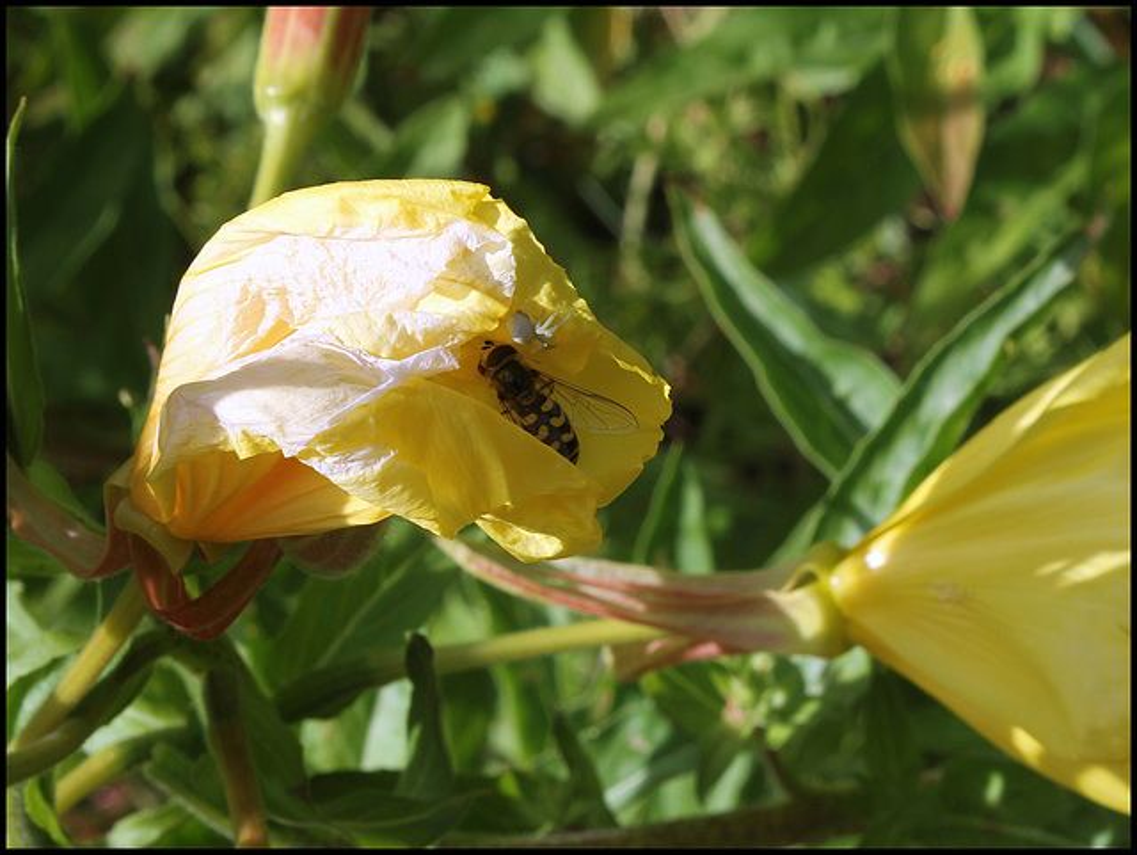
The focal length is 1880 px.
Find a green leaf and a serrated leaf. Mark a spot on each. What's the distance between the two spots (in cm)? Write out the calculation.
Green leaf: at (940, 400), depth: about 17.6 cm
Serrated leaf: at (425, 729), depth: about 15.3 cm
Gap across the image: about 5.4 cm
Depth gap = 17.6 - 15.3 = 2.3 cm
Straight-line distance = sqrt(gap across the image^2 + depth gap^2) = sqrt(5.4^2 + 2.3^2) = 5.9 cm
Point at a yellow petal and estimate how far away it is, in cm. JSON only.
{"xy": [377, 374], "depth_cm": 12.4}
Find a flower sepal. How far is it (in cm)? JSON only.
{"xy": [681, 603], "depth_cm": 16.0}
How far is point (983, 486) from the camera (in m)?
0.159
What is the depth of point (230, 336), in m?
0.129
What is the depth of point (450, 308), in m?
0.127
